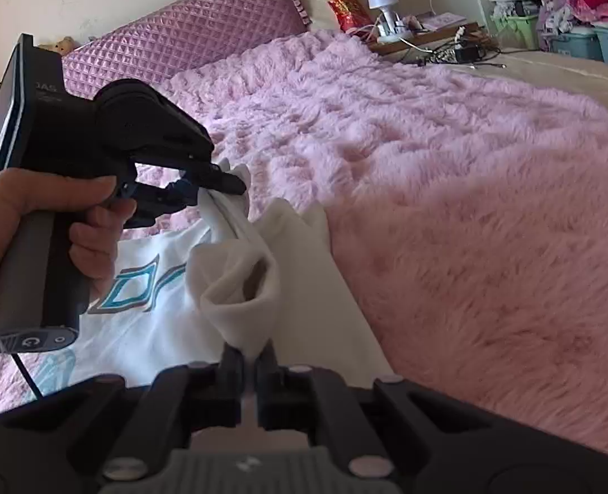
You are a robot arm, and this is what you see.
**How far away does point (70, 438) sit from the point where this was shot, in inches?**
2.3in

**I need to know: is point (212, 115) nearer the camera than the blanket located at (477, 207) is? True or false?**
false

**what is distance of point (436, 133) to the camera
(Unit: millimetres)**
476mm

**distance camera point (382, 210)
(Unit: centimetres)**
36.7cm

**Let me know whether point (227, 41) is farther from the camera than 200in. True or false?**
false

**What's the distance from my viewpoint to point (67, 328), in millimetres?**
166mm

